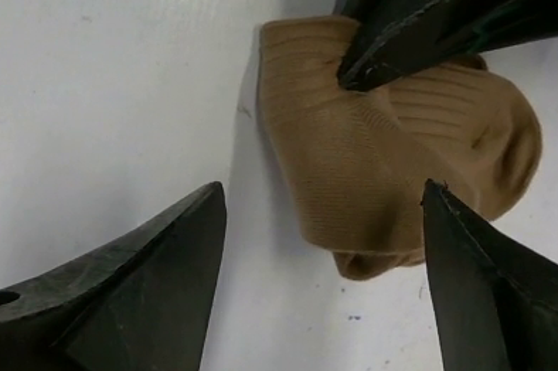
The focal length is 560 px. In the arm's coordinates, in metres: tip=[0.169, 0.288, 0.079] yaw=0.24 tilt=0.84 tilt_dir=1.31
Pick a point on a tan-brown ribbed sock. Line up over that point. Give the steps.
Tan-brown ribbed sock: at (360, 155)
Where the gripper would land: (239, 148)
Offset right in the image: about 0.033 m
Offset up in the image: about 0.001 m
Image right, in the arm's axes = (cos(yaw), sin(yaw)) = (cos(0.24), sin(0.24)) = (0.971, 0.238)
Image up, in the arm's axes = (-sin(yaw), cos(yaw)) = (-0.238, 0.971)
Move = offset right * image right + offset up * image up = 0.033 * (0.971, 0.238) + 0.001 * (-0.238, 0.971) = (0.032, 0.009) m
Target = tip + move = (0.169, 0.288) + (0.032, 0.009) = (0.201, 0.297) m
Length of the move = sqrt(0.032^2 + 0.009^2) = 0.033 m
Lined up before the move (within 0.02 m)? 0.033 >= 0.02, so no
